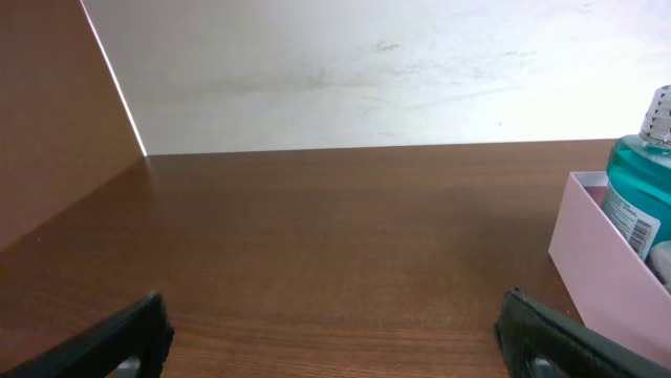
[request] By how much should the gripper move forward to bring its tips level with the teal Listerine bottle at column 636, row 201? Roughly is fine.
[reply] 15 cm
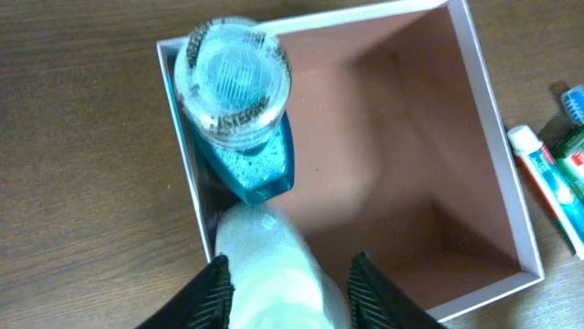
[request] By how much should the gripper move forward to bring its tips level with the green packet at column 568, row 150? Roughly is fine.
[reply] 19 cm
